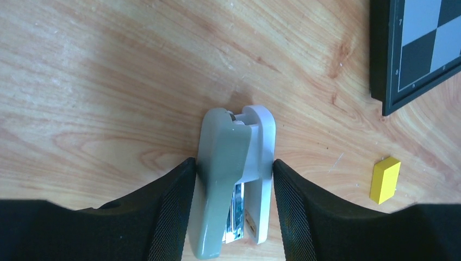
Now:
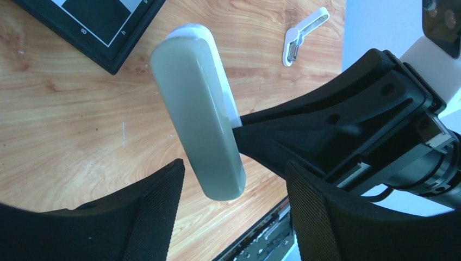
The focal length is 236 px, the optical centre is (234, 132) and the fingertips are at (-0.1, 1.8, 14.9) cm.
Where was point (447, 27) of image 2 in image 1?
out of view
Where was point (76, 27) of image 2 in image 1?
[396, 66]
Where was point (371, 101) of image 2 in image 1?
out of view
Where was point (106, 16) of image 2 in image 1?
[418, 67]
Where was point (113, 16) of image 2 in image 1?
[420, 70]
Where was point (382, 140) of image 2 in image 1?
out of view
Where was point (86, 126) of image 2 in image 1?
[324, 142]
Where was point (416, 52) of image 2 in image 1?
out of view
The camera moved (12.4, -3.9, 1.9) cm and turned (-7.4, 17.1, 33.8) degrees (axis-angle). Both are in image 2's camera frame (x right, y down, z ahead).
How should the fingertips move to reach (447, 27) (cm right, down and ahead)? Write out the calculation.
In image 1: out of view, so can't triangulate
Depth by eye ≈ 13.1 cm
Right of the camera ≈ 12.0 cm
Down from the camera ≈ -5.9 cm
From the fingertips = (right, down, depth) − fingertips = (12.0, -5.9, 13.1) − (-0.1, 1.8, 14.9) = (12.1, -7.7, -1.8) cm
Between the fingers? no
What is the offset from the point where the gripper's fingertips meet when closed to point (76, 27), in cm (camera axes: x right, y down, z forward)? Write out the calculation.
In image 1: (396, 66)
Lens distortion: small
Without the rotation = (396, 66) rotated by (7.4, -17.1, -33.8) degrees = (252, -14)
Shift in x = 252 − 76 = 176 px
Pixels from centre = 252 − 234 = 18 px
Depth = (focal length × move right − pixels from centre × move ahead) ÷ shift = (236 × 12.4 − 18 × 1.9) ÷ 176 = (2926.4 − 34.2) ÷ 176 = 2892.2 ÷ 176 = 16.4 cm
Right of the camera ≈ -11.1 cm
Down from the camera ≈ -7.5 cm
From the fingertips = (right, down, depth) − fingertips = (-11.1, -7.5, 16.4) − (-0.1, 1.8, 14.9) = (-11.0, -9.3, 1.5) cm
Between the fingers? no
